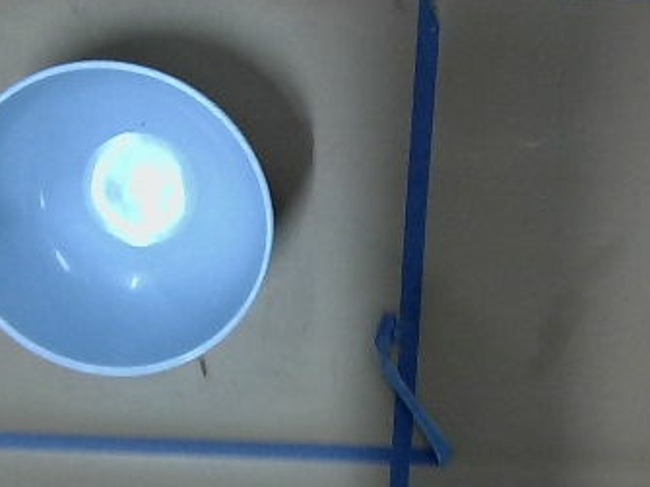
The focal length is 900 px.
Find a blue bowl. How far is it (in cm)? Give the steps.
Location: (109, 204)
Opposite edges: (110, 63), (110, 373)
Apparent size = 373 − 63 = 310 px
Real size ≈ 13.7 cm
Distance = focal length × real size / apparent size = 900 × 13.7 / 310 = 39.8 cm
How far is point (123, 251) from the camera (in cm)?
43.1
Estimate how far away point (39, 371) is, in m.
0.454
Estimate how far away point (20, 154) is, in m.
0.397
